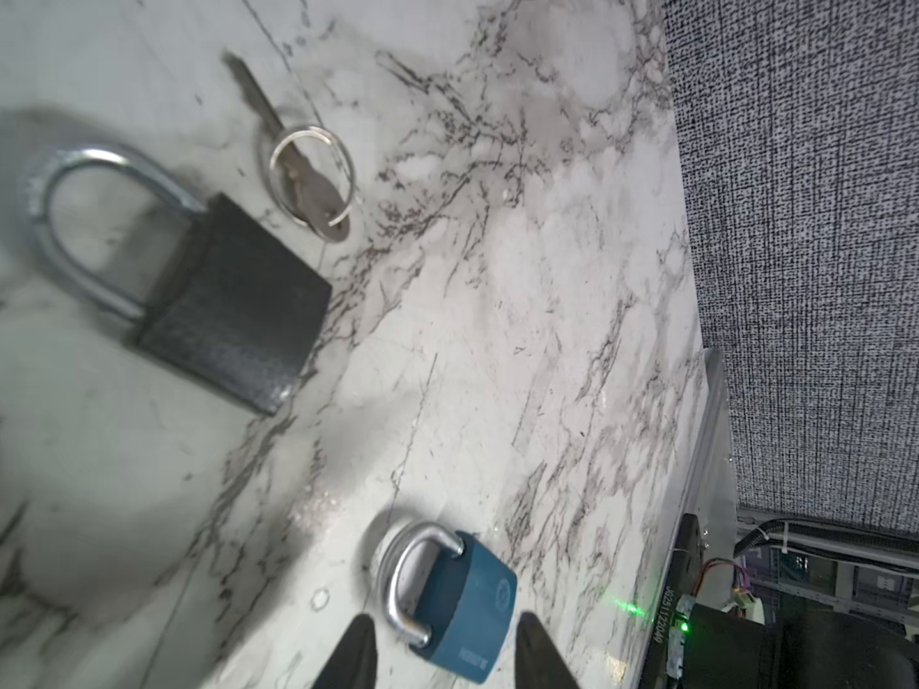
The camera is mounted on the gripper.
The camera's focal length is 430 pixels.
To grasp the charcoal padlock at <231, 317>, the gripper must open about 2.9 cm.
